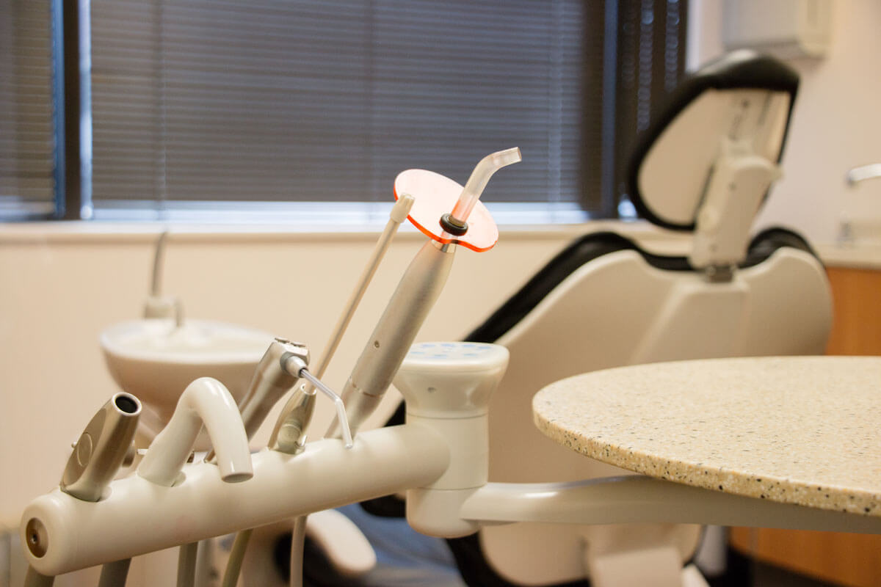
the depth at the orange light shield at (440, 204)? 874 mm
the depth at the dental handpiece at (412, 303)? 875 mm
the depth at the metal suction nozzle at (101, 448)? 758 mm
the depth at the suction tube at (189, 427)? 802 mm
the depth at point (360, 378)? 904 mm
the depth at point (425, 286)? 873 mm
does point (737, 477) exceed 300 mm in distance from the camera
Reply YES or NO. YES
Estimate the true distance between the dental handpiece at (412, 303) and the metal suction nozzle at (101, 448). 226 mm
